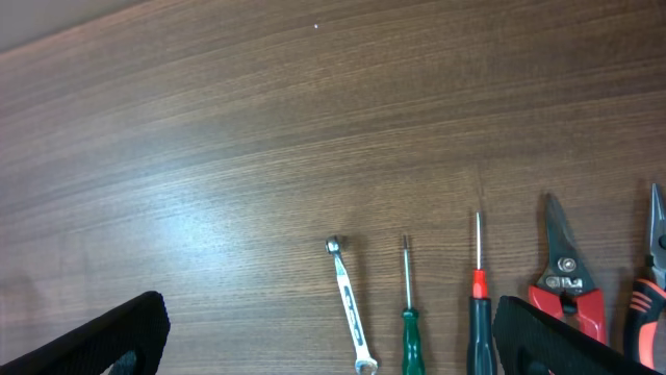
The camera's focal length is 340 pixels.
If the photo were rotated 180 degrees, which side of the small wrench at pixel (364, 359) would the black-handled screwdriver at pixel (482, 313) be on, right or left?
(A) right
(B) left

B

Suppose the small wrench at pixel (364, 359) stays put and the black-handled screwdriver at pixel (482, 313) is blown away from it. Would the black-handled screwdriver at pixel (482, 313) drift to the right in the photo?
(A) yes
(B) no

A

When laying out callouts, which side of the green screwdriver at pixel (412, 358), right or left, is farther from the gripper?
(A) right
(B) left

A

